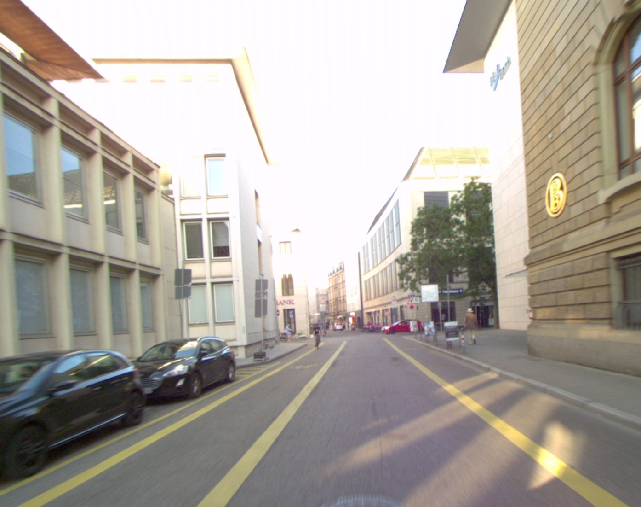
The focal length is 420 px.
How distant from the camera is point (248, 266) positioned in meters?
23.5

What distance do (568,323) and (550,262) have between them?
1.94 m

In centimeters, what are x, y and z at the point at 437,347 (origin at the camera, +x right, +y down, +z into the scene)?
(595, 472, 1996)

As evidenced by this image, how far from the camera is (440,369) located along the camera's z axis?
1293cm

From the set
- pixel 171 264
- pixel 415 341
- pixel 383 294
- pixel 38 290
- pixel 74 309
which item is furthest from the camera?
pixel 383 294

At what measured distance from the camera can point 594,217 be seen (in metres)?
9.62

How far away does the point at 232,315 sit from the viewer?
21767 mm

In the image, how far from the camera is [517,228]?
27773 millimetres

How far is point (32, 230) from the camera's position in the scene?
42.0 ft

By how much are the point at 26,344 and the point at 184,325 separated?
9.70 metres

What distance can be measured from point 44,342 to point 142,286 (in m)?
5.86

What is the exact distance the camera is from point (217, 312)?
21.8 meters

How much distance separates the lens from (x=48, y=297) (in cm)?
1289

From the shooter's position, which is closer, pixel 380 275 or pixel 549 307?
pixel 549 307

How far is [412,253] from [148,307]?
90.7 feet

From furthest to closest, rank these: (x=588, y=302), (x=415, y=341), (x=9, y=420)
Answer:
(x=415, y=341), (x=588, y=302), (x=9, y=420)

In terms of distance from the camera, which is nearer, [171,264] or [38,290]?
[38,290]

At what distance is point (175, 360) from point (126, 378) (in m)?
3.24

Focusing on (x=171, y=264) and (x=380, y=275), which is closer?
(x=171, y=264)

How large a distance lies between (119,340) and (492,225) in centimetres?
3390

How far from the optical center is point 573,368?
32.2 feet

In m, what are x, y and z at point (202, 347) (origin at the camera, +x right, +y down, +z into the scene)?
(-3.11, 2.59, 11.50)

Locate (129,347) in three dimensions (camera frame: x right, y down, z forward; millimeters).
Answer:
(-7045, 3662, 16325)
